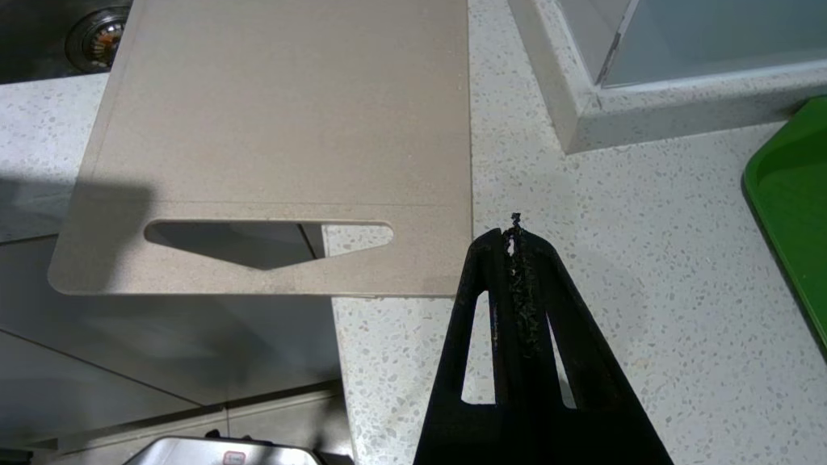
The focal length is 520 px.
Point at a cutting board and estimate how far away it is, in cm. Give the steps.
Pixel: (284, 115)
Edge pixels: (91, 134), (469, 134)
Apparent span = 469 - 91 = 378 px
Real span ~ 25.0 cm
Distance = focal length * real span / apparent span = 520 * 25.0 / 378 = 34.4 cm
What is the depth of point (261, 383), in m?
0.923
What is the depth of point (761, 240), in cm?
33.5
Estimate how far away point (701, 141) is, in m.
0.364
